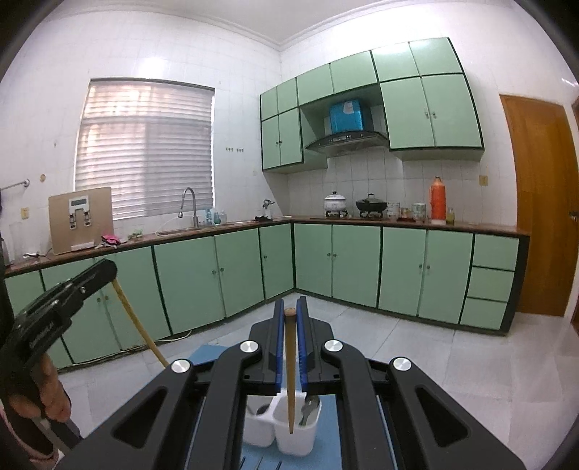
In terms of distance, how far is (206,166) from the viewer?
6.798ft

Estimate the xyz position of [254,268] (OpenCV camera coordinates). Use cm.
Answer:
(-30.9, 19.0, 196.0)

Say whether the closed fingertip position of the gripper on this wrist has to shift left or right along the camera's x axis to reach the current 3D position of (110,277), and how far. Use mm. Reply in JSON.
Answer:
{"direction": "left", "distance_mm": 147}

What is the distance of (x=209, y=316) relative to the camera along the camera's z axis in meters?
1.638

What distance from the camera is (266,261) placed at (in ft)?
6.797

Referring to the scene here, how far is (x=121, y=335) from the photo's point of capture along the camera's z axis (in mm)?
1132

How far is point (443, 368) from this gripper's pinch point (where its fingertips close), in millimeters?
1428

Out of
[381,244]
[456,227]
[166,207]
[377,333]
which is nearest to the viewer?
[456,227]

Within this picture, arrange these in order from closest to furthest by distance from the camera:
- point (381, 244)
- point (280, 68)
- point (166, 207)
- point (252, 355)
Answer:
point (252, 355) < point (381, 244) < point (166, 207) < point (280, 68)

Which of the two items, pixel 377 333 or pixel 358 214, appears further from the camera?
pixel 358 214

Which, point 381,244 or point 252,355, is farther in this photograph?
point 381,244

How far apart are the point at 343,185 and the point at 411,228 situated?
112.5cm

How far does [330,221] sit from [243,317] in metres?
1.151

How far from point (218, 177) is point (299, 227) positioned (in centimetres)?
100.7

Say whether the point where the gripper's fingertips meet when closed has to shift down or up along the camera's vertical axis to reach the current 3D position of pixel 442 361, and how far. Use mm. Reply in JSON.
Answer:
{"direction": "down", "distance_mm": 683}

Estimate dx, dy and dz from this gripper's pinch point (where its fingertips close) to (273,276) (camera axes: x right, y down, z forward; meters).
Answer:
(-0.157, 0.250, 2.033)

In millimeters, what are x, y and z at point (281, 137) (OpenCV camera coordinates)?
(-95, -1242, 2303)

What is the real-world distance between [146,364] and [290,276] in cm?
165.0

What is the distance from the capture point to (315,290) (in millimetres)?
2228

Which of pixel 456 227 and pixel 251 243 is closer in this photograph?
pixel 456 227

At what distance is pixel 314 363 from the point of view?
74 millimetres

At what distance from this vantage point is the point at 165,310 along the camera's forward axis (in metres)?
1.386

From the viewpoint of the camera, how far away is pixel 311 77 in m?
1.848

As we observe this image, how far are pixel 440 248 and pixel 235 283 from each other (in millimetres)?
1632

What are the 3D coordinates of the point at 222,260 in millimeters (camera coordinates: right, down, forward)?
(-530, 103, 1698)

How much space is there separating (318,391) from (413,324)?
1837 mm

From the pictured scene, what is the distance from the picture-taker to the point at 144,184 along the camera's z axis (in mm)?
1627
